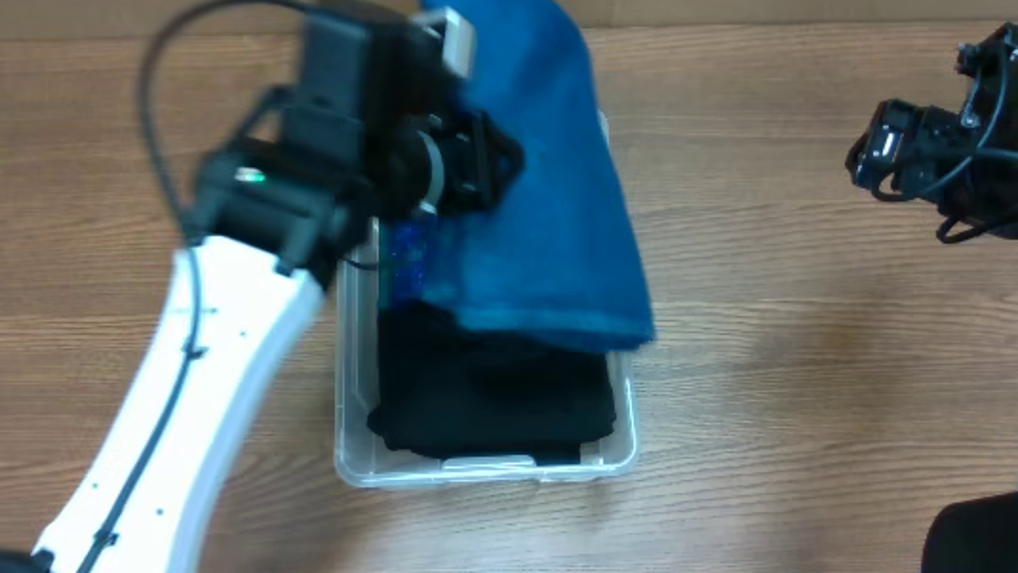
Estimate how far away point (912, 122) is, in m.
0.646
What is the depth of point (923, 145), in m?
0.636
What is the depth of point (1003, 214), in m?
0.648
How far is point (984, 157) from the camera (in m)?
0.588
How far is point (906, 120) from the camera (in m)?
0.654
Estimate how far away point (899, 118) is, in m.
0.654
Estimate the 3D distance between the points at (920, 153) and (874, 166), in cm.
3.4
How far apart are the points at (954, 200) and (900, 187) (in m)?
0.041
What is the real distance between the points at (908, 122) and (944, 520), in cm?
31.3
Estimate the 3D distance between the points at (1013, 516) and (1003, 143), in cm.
27.1
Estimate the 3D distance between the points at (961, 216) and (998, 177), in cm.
7.7
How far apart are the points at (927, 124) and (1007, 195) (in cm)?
8.5
